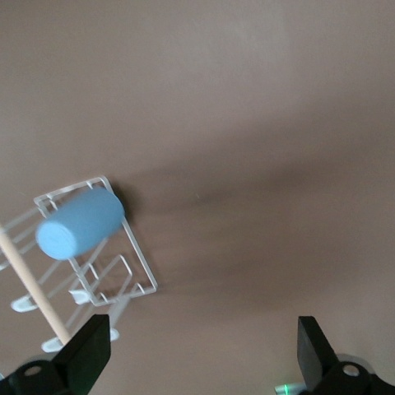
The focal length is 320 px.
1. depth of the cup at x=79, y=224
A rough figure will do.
About 44 cm
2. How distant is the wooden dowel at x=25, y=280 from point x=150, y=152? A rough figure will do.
About 24 cm
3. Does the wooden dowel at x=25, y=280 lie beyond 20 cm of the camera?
Yes
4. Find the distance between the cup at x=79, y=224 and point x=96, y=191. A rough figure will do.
About 10 cm
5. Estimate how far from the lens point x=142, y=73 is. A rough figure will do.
About 47 cm
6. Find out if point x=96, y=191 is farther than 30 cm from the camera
Yes
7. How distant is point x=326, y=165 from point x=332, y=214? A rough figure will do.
About 8 cm
